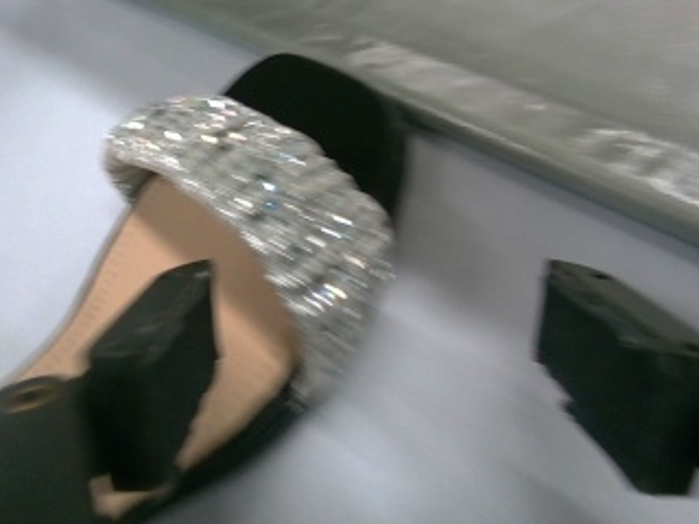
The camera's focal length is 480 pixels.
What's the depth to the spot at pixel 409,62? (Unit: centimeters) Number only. 17.6
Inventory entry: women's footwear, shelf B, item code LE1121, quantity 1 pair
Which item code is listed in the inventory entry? The item code listed is LE1121.
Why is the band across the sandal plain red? The band isn't plain red; it's silver and sparkly.
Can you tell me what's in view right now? A slide sandal with a sparkly silver strap, a tan insole and a black toe lies on a pale surface, with my dark gripper fingers at the left and right.
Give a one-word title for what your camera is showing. Sandal
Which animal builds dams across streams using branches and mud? Beavers build dams across streams with branches and mud.
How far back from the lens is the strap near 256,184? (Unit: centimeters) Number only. 11.1
